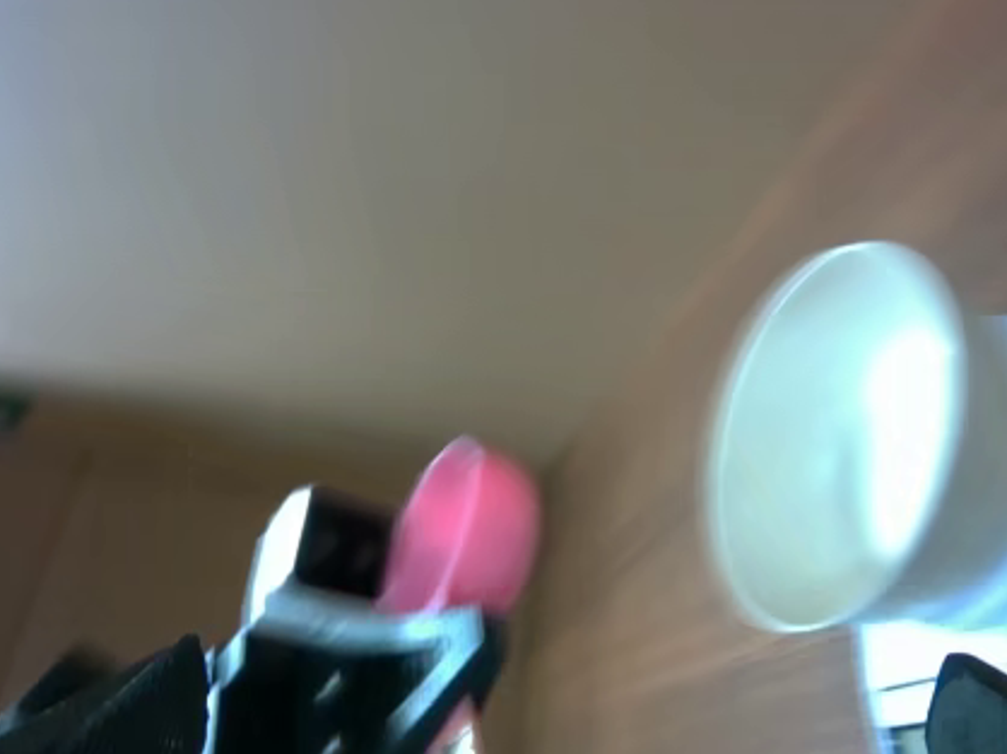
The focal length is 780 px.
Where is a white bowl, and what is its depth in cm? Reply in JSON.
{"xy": [875, 427], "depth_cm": 38.4}
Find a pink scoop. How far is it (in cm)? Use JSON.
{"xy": [463, 543], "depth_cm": 26.8}
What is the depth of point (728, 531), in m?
0.387
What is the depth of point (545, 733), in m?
0.897
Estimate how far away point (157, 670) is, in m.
0.082
